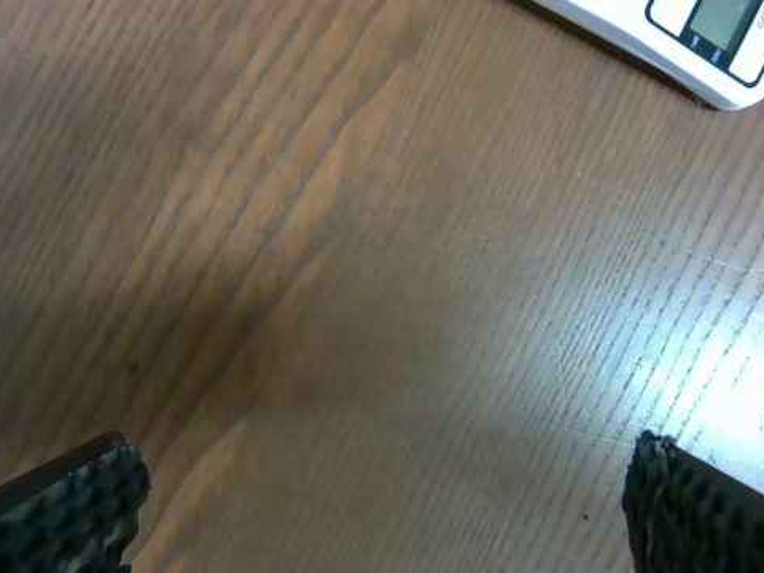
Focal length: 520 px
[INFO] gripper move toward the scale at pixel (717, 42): right by 12.9 centimetres, up by 7.0 centimetres and forward by 15.2 centimetres
